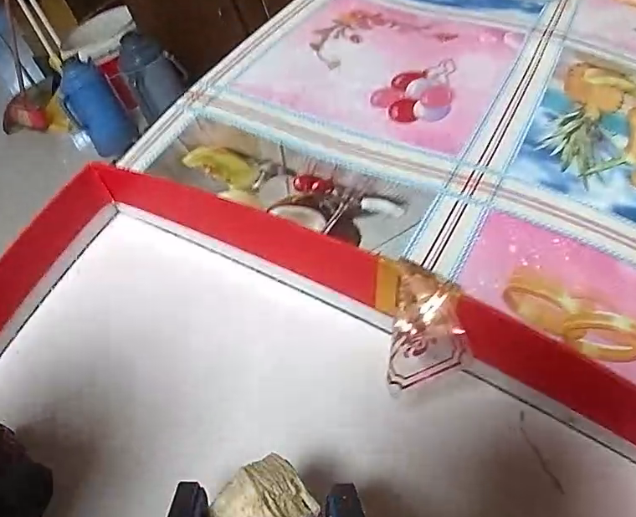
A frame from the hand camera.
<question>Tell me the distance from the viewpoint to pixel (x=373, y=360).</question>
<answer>approx. 14.4 centimetres</answer>
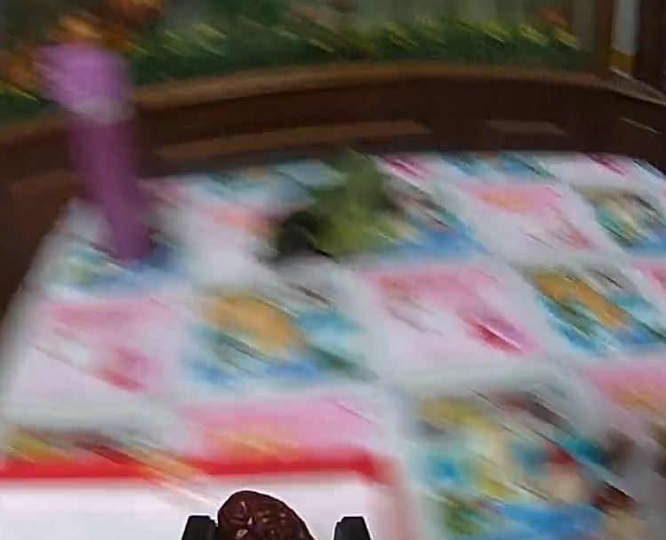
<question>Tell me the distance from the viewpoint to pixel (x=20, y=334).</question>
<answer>approx. 40.3 centimetres</answer>
